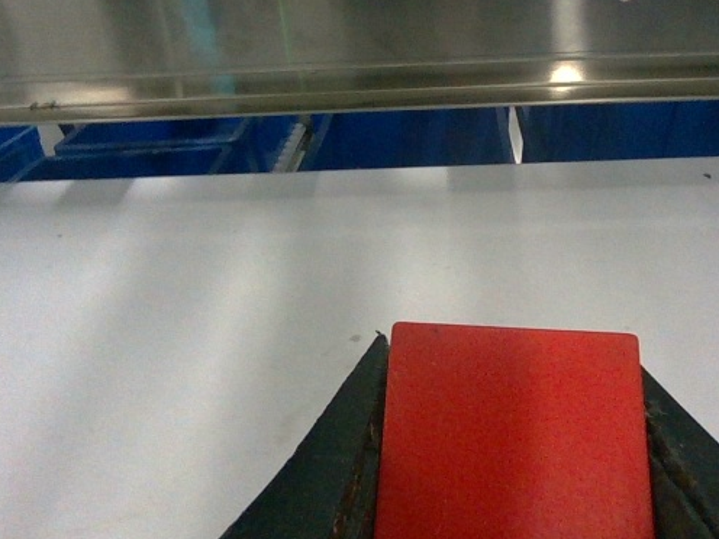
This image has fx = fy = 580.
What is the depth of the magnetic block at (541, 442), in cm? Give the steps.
Physical span ≈ 3.5 cm
Edges: (383, 442), (647, 442)
Span in the image = 647 − 383 = 264 px
Depth = focal length × physical span / span in the image = 580 × 3.5 / 264 = 7.7 cm
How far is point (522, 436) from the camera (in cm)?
7.6
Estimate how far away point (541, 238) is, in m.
0.426
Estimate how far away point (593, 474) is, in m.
0.074
